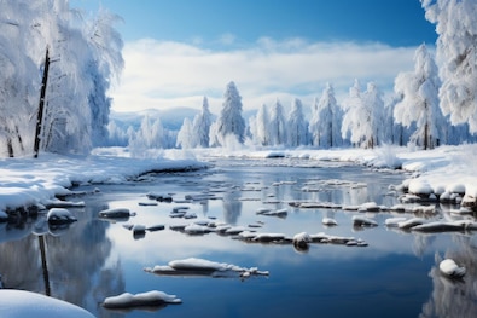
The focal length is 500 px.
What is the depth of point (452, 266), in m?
7.332
